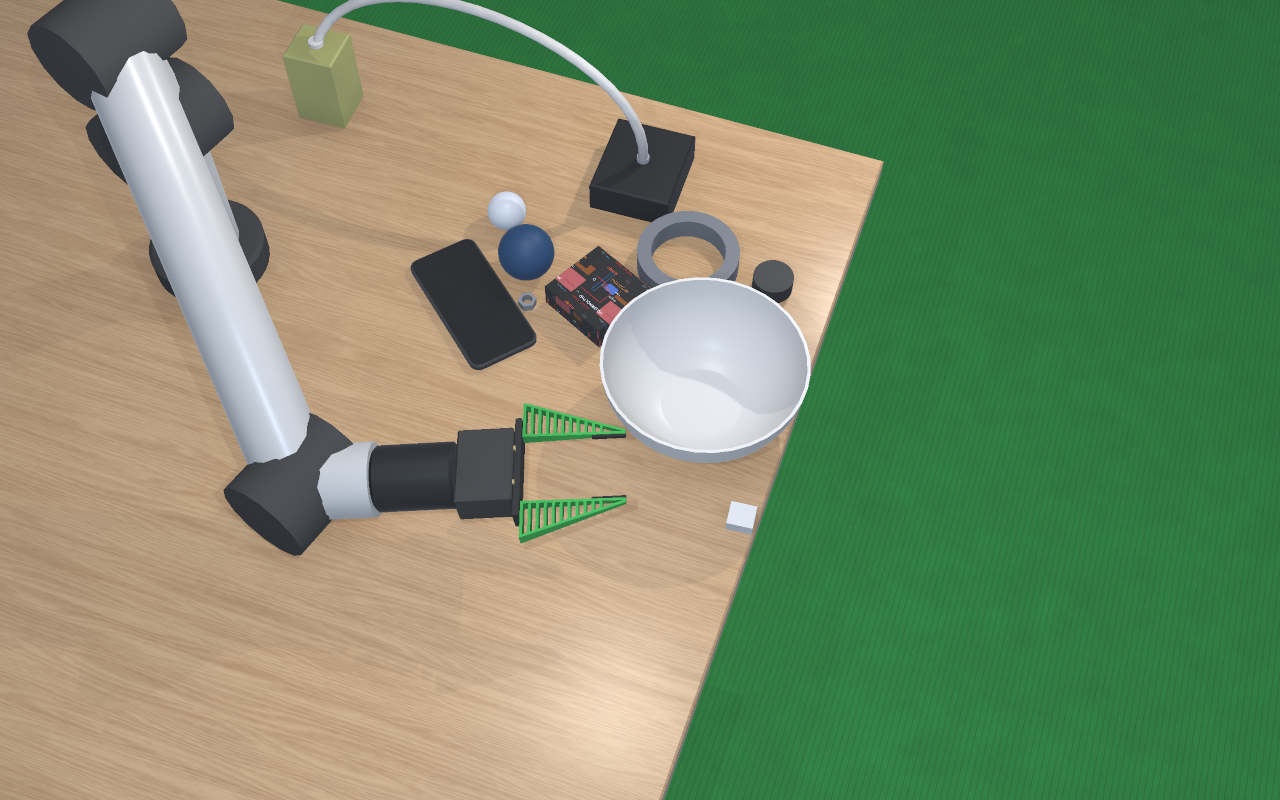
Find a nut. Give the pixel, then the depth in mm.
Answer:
(529, 305), 1421 mm

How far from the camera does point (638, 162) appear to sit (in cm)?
148.3

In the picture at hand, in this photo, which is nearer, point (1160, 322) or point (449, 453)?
point (449, 453)

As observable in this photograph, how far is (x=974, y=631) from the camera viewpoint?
7.256 feet

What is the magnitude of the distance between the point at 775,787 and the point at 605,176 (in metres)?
1.028

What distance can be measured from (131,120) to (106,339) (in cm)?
29.4

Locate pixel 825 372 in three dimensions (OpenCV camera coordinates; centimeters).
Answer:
(32.2, -4.8, 246.7)

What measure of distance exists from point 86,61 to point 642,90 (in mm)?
1753

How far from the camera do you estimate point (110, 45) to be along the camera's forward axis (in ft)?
3.853

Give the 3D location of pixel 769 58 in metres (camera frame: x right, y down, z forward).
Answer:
(0.262, -0.690, 2.872)

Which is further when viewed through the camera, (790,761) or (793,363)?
(790,761)

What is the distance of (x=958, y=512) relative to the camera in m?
2.323

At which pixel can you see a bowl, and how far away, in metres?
(704, 369), 1.387 metres

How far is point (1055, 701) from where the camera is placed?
2.152 metres

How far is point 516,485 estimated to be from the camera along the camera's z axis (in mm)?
1227

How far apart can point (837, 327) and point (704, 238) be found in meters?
1.080

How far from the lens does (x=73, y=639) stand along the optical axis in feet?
4.054

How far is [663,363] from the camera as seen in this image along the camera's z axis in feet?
4.540

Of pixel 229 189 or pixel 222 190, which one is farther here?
pixel 229 189
